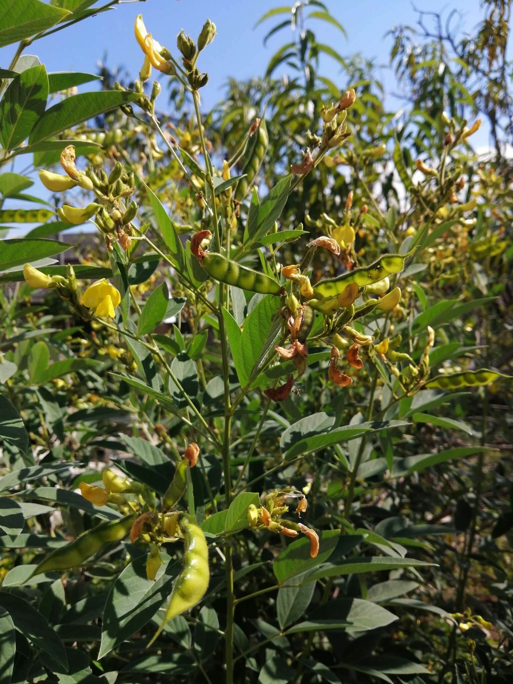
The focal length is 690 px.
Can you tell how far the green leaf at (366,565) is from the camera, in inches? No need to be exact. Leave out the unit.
14
